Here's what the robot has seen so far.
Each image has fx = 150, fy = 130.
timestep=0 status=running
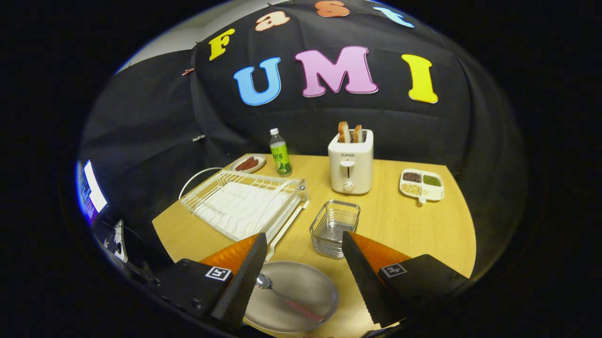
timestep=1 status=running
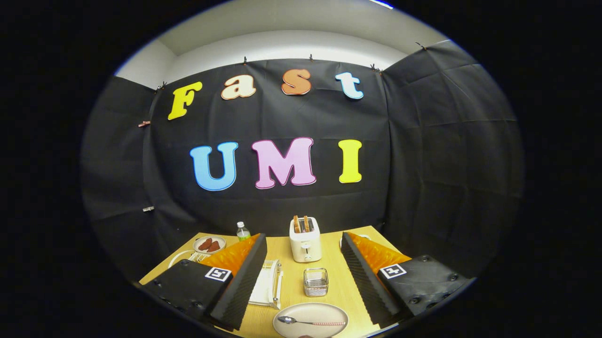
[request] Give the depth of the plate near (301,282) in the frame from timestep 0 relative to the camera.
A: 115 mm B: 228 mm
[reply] B
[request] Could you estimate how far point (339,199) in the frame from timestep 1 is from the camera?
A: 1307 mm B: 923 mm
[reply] B
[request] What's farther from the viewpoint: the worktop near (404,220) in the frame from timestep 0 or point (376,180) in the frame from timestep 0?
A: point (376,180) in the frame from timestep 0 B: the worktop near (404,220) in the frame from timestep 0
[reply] A
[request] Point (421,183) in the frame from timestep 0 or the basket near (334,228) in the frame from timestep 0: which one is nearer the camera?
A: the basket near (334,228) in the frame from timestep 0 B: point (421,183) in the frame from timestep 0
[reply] A
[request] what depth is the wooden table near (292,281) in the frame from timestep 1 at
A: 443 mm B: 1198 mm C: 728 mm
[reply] A
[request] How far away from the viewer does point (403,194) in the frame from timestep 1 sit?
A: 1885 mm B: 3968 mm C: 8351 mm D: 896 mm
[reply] D
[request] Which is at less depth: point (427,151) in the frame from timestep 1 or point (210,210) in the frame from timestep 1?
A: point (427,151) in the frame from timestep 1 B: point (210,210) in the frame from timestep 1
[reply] A
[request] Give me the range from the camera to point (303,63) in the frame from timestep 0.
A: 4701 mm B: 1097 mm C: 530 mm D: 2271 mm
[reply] C
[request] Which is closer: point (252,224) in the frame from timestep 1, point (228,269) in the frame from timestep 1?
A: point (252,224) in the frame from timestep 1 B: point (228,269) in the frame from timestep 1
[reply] B
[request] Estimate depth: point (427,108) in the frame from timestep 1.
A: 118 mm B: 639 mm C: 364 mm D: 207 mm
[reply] B
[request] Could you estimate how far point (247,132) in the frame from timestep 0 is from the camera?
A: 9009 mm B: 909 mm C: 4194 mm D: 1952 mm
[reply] B
